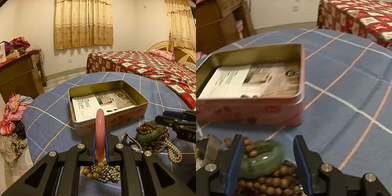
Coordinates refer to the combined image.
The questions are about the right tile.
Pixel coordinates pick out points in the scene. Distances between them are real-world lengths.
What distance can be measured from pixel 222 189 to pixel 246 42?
0.417m

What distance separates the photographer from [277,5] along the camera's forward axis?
6.344 feet

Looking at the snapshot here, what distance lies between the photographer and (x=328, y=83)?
0.823 ft

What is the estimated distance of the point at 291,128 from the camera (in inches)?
7.51

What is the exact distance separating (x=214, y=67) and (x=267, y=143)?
25.5 cm

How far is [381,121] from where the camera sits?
0.181 metres

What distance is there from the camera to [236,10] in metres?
1.529

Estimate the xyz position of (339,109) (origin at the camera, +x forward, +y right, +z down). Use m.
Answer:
(0.206, 0.064, 0.016)

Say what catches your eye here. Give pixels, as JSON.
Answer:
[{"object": "green bangle", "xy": [263, 158]}]

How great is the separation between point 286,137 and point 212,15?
1176 millimetres

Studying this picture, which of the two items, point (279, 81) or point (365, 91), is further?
point (279, 81)

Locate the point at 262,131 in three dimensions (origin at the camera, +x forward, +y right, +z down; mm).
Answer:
(190, -39, 43)

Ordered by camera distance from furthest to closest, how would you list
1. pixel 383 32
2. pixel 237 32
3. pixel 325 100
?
pixel 237 32 → pixel 383 32 → pixel 325 100

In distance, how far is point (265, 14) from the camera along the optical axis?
79.38 inches

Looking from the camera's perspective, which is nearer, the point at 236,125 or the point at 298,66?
the point at 236,125

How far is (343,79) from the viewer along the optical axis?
252mm

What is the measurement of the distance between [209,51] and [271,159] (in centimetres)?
131.3

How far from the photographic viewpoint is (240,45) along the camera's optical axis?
0.397 meters
